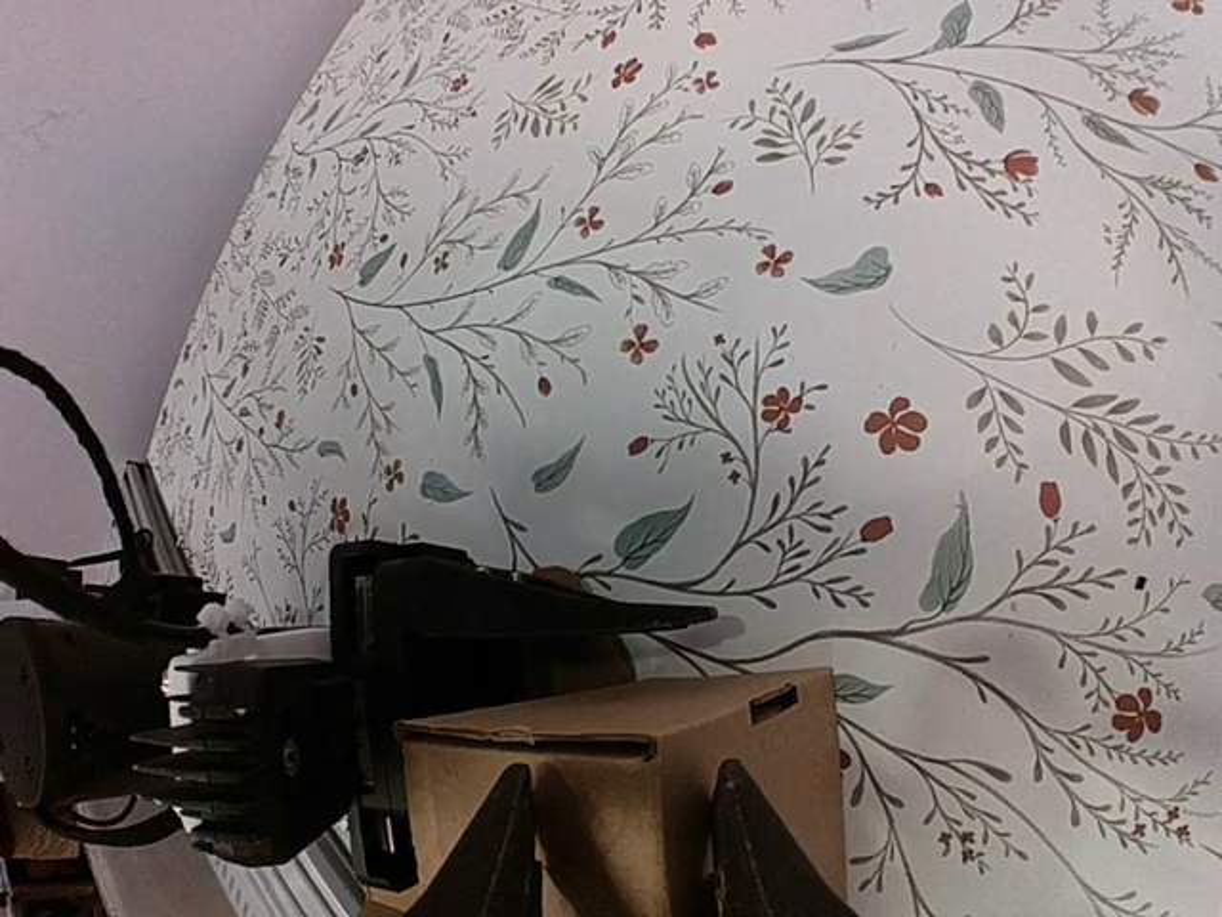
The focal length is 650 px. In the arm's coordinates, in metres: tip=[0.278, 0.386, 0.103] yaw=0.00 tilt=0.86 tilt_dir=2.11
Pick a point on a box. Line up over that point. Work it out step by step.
Box: at (625, 759)
Spot straight below the gripper: (621, 790)
Gap right in the image ≈ 0.005 m
Gap up in the image ≈ 0.007 m
Image right, in the arm's axes = (cos(yaw), sin(yaw)) = (cos(0.00), sin(0.00)) = (1.000, 0.000)
Image up, in the arm's axes = (-sin(yaw), cos(yaw)) = (0.000, 1.000)
Move = gap right * image right + gap up * image up = 0.005 * (1.000, 0.000) + 0.007 * (0.000, 1.000) = (0.005, 0.007) m
Goal = tip + move = (0.278, 0.386) + (0.005, 0.007) = (0.283, 0.393) m
Distance to move = sqrt(0.005^2 + 0.007^2) = 0.009 m
Lined up already (within 0.02 m)? 0.009 < 0.02, so yes
